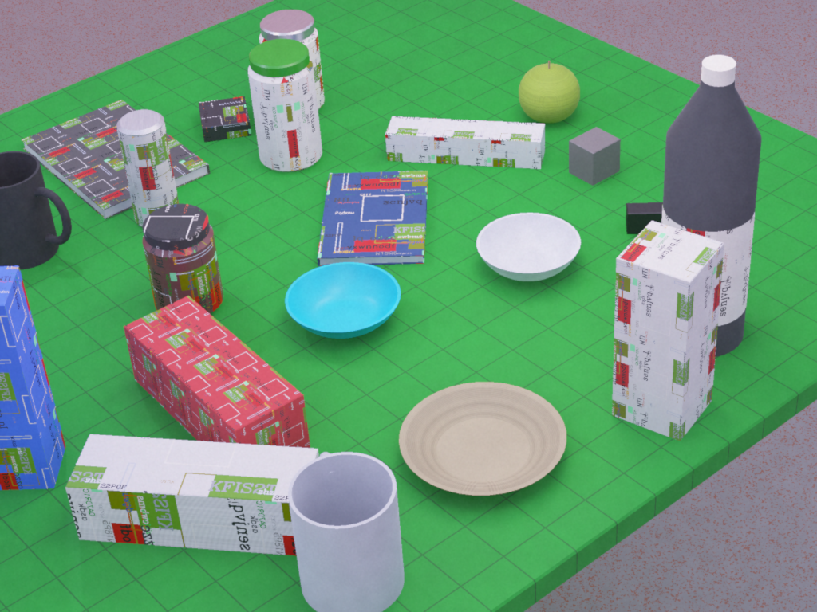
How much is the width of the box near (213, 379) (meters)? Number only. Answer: 0.10
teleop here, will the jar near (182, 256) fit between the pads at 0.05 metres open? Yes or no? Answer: no
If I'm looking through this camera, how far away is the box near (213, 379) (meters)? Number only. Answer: 1.48
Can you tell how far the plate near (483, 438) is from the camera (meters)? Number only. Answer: 1.50
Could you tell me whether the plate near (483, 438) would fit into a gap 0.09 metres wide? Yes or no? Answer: no
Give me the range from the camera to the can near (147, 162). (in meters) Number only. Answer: 1.76
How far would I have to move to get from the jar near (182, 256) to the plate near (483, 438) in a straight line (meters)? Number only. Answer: 0.37
